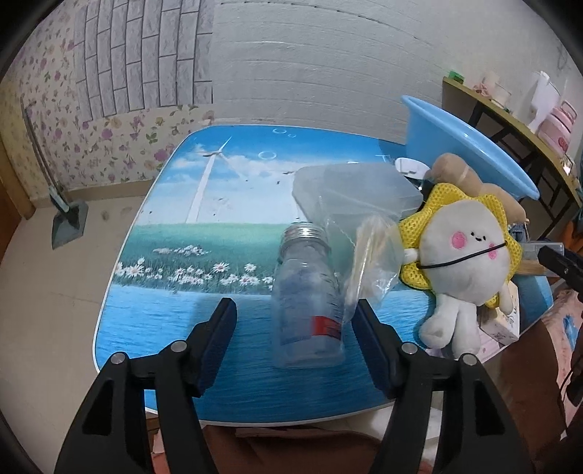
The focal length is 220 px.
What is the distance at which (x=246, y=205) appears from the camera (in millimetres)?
192

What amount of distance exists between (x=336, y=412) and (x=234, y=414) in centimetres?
5.6

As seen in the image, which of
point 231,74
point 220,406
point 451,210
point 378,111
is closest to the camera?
point 220,406

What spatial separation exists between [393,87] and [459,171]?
0.740 meters

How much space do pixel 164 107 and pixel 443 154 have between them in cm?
89.3

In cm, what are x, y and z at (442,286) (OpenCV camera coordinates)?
(10.5, 3.0, 12.9)

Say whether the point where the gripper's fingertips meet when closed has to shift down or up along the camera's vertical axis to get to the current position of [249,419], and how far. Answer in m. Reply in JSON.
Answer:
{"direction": "down", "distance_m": 0.059}

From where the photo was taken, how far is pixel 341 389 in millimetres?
106

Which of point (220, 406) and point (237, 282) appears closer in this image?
point (220, 406)

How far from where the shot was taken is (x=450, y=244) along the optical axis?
12.3 cm

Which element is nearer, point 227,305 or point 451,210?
point 227,305

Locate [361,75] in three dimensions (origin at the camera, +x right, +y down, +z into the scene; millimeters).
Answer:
(248, -605, 611)

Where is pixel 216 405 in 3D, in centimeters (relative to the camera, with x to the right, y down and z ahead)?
(-4.1, 8.8, 9.3)

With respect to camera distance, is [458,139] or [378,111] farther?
[378,111]

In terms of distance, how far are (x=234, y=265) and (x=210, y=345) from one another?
8.0cm

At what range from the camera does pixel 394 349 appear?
0.237 feet

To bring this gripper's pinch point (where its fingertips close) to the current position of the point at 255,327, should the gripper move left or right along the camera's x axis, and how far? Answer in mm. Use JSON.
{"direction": "left", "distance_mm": 22}

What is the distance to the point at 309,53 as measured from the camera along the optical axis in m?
0.547

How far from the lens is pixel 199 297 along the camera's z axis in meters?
0.133

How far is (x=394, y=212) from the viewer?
171mm

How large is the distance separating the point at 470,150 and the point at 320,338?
0.223m

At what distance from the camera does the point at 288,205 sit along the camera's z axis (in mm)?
197

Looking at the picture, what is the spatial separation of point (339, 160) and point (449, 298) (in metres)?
0.206

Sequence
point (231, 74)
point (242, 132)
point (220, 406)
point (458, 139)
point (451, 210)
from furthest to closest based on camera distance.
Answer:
point (231, 74) → point (242, 132) → point (458, 139) → point (451, 210) → point (220, 406)

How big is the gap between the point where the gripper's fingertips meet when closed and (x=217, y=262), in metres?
0.061

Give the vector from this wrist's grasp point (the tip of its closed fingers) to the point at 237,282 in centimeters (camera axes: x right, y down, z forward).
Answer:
(-3.6, -0.9, 1.3)

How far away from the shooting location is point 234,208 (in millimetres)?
188
